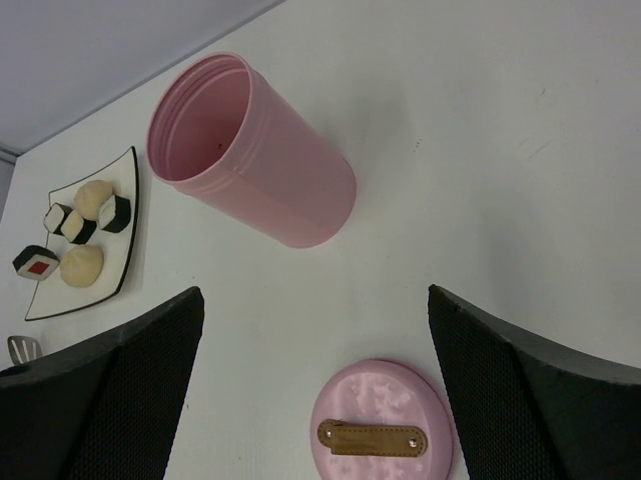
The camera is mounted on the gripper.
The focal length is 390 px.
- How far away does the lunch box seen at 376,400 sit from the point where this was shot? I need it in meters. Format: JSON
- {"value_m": 0.282}
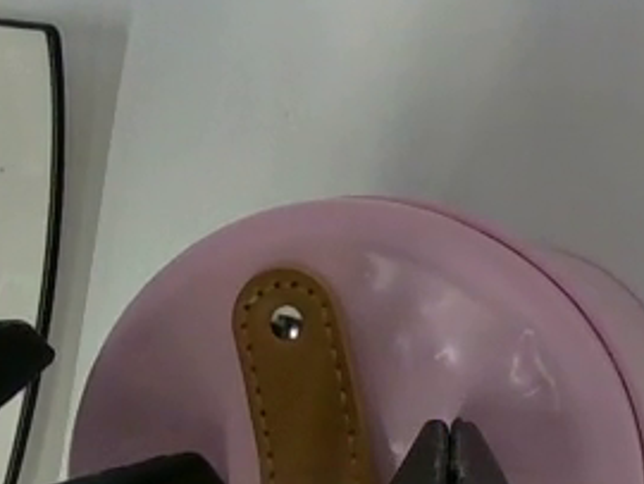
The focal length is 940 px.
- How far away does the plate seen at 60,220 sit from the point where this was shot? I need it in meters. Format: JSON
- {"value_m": 0.363}
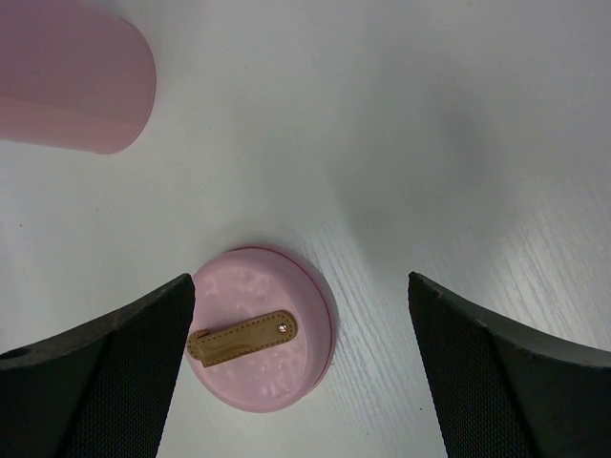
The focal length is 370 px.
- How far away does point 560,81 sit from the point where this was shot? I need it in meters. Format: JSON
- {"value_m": 0.178}
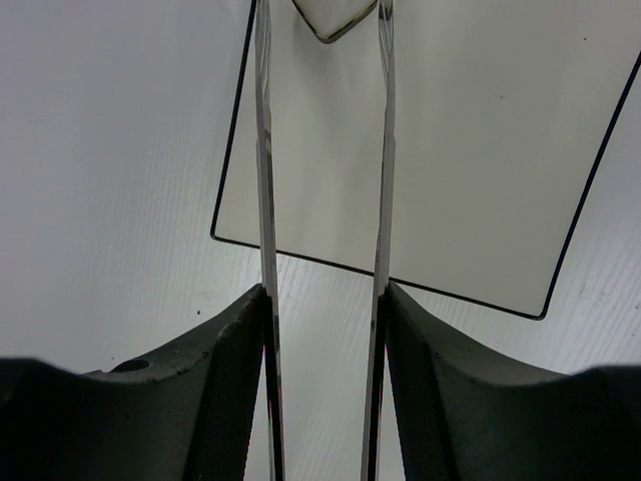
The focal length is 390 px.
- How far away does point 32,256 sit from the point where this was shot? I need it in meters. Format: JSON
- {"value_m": 0.290}
